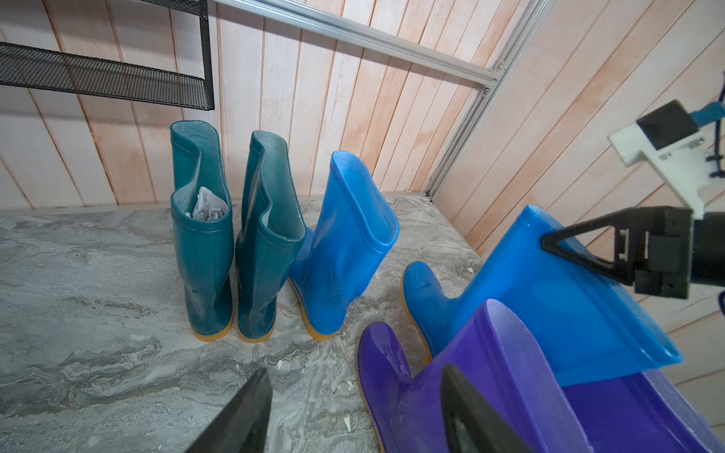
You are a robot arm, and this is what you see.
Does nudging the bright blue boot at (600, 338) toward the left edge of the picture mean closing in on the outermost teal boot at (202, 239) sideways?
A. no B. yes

B

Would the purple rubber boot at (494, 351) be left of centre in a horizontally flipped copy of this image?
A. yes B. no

A

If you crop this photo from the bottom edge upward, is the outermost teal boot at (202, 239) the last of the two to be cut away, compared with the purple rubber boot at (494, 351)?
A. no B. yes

B

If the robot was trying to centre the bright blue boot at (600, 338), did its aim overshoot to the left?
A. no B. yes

B

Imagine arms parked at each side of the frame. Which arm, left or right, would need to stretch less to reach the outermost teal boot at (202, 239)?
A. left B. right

A

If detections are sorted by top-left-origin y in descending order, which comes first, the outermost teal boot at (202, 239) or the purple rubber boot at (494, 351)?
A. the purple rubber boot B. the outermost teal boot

A

